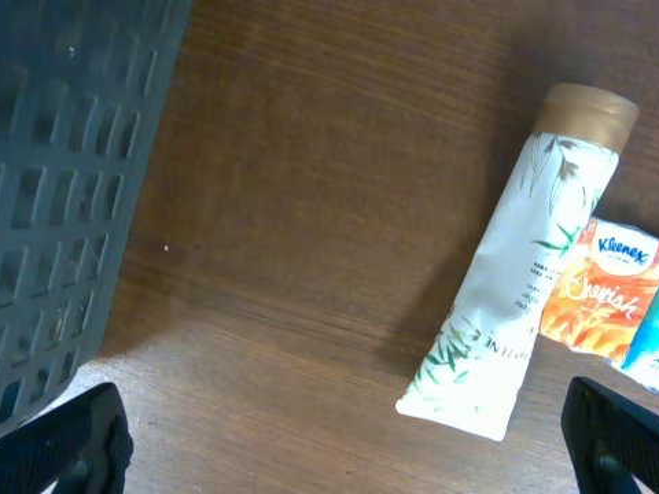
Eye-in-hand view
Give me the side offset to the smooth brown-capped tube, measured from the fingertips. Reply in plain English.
Just about 5.0 inches to the right.
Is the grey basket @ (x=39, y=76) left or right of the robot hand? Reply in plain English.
Left, I think.
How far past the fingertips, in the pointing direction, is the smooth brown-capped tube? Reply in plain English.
Estimated 6.6 inches.
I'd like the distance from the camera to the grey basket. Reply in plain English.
The depth is 6.8 inches.
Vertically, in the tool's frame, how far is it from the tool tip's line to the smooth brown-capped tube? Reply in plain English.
Jog 1.3 inches up.
